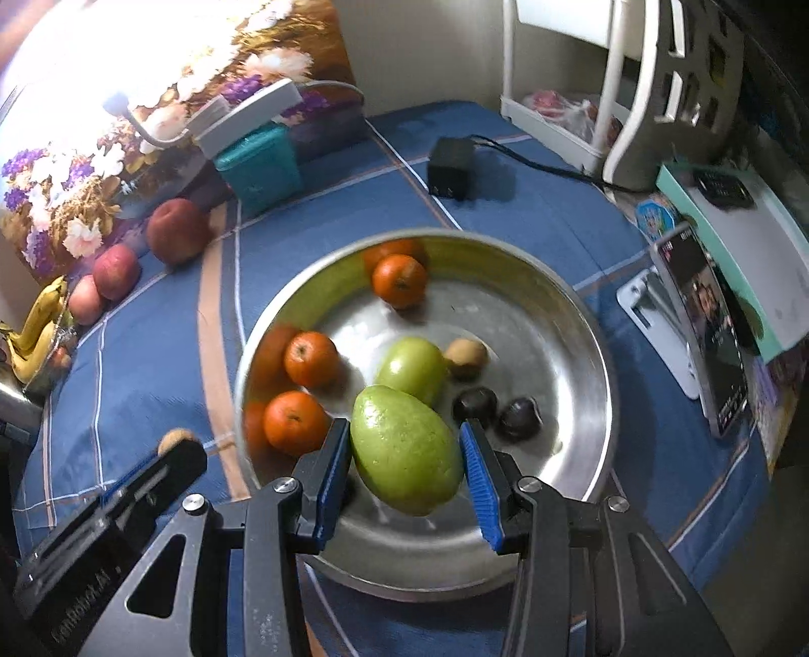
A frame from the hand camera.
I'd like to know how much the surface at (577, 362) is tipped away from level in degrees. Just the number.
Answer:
58
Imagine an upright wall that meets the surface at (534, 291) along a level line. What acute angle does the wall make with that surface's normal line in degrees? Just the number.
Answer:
58
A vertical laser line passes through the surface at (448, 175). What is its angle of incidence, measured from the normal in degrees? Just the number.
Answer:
86
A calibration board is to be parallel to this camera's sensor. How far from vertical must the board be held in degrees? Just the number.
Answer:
61
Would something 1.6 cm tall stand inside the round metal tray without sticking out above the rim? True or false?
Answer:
true
